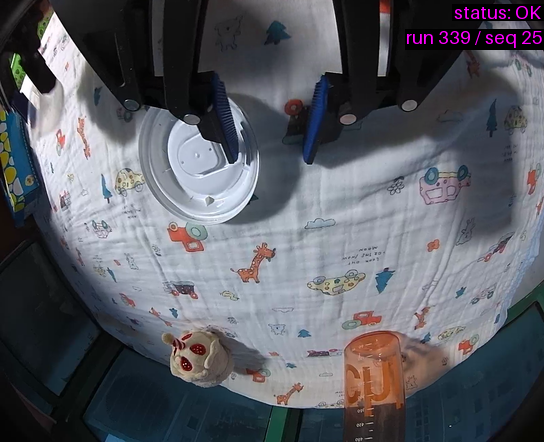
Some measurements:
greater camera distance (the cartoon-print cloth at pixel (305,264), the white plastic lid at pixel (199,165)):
The cartoon-print cloth
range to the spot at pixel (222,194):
14.6 centimetres
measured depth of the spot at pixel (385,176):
12.3 centimetres
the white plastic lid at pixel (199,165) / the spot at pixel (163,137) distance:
3.8 centimetres
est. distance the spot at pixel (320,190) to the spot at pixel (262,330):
18.8 centimetres
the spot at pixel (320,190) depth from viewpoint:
13.7 centimetres
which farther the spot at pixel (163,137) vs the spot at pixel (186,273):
The spot at pixel (186,273)
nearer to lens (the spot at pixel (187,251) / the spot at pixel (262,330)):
The spot at pixel (187,251)
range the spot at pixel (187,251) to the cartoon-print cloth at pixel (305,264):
11.0 centimetres
